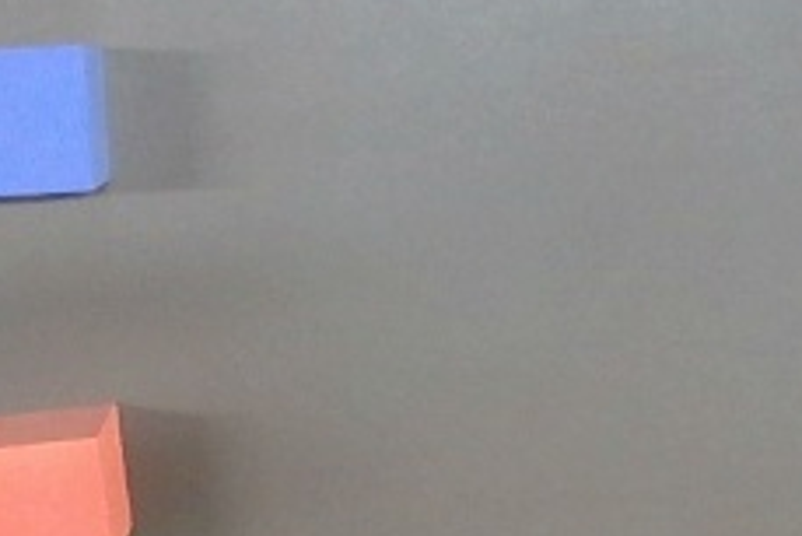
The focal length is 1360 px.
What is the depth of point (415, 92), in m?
0.623
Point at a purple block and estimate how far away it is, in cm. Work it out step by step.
Location: (19, 124)
Edge pixels: (17, 45), (26, 196)
Size in pixels = √((26 - 17)² + (196 - 45)²) = 151 px
Physical size ≈ 6.2 cm
Depth = focal length · physical size / size in pixels = 1360 · 6.2 / 151 = 55.8 cm
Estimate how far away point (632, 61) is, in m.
0.626
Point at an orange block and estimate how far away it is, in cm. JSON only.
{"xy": [40, 495], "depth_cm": 57.9}
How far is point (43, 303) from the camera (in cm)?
62.8
